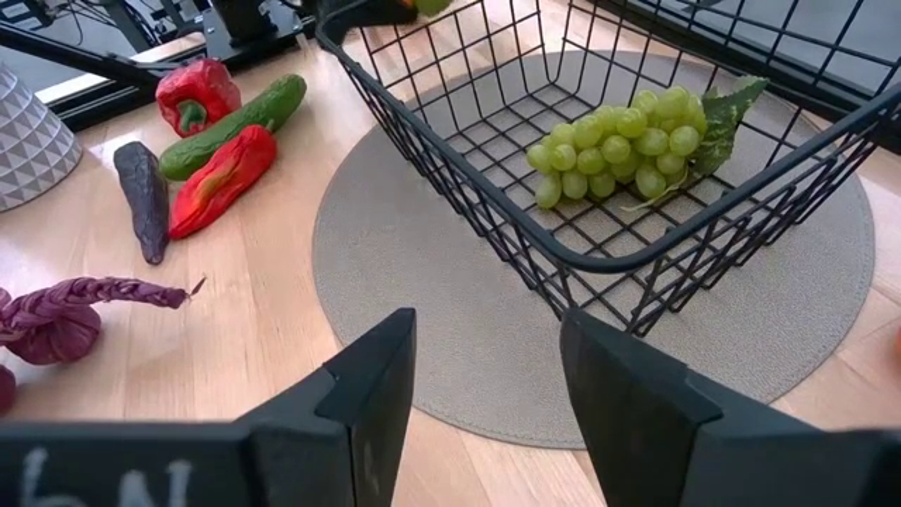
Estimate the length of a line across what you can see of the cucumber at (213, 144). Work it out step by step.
Real size ≈ 16.1 cm
Endpoints: (163, 176), (306, 86)
Size in pixels = √((306 − 163)² + (176 − 86)²) = 169 px
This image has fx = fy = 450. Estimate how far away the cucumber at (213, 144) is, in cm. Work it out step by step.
Depth = focal length × real size / size in pixels = 450 × 16.1 / 169 = 42.9 cm
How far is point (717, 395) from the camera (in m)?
0.065
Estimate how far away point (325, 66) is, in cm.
54.0
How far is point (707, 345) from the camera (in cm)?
22.7
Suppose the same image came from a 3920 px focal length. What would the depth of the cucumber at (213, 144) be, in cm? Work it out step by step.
Depth = focal length × real size / size in pixels = 3920 × 16.1 / 169 = 373.4 cm
